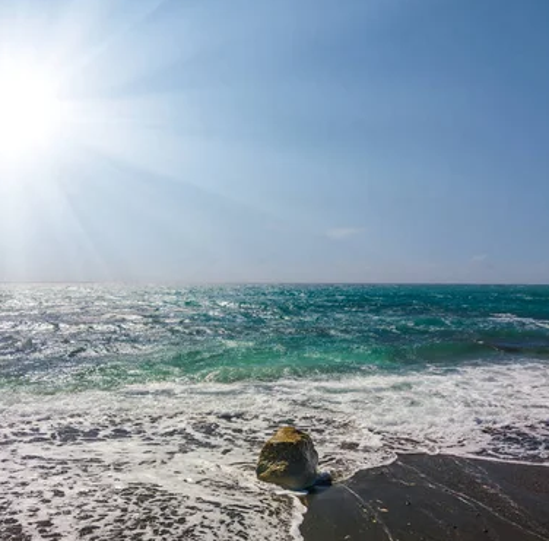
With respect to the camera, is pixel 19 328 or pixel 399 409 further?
pixel 19 328

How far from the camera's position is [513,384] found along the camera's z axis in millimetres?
15234

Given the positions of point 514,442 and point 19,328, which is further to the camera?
point 19,328

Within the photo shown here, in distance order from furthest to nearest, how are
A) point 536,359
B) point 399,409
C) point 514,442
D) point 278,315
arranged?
point 278,315 → point 536,359 → point 399,409 → point 514,442

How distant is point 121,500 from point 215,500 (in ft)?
3.85

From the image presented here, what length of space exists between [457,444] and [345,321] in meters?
24.3

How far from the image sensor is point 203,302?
2120 inches

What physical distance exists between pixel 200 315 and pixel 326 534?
100 ft

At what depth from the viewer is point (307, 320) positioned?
111 ft

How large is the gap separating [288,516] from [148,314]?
31704mm

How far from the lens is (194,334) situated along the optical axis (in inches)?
970

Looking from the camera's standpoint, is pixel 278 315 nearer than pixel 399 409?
No

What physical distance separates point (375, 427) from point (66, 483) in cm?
597

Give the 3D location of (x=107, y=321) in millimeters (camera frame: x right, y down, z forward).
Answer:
(-10875, 3327, 30747)

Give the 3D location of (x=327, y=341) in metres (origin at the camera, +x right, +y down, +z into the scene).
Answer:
(2.47, 3.40, 23.34)

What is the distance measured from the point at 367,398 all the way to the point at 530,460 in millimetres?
4545

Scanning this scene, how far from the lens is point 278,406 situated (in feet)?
38.5

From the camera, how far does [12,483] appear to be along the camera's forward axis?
6677 mm

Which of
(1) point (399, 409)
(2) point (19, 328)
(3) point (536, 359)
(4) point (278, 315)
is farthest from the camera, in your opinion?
(4) point (278, 315)

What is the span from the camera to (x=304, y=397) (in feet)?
41.7

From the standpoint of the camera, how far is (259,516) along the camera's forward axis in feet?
19.6

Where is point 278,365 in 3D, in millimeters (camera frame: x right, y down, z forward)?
(77, 3345, 17262)

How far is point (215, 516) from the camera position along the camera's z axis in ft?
19.2
